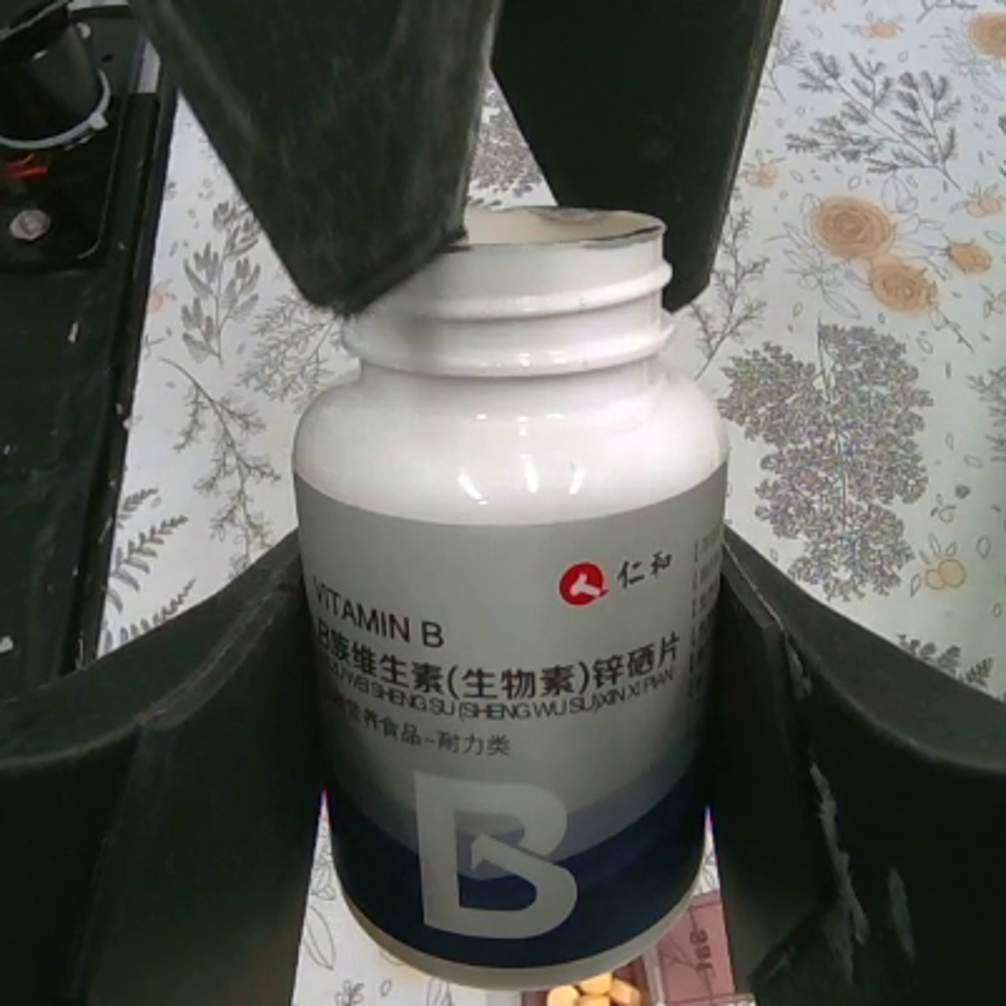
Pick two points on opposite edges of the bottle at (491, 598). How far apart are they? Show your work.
Physical size: about 4.5 cm
Endpoints: (309, 598), (716, 598)
Apparent size = 716 - 309 = 407 px
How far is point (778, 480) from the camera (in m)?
0.398
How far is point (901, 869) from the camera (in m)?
0.064
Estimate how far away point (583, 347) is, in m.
0.096
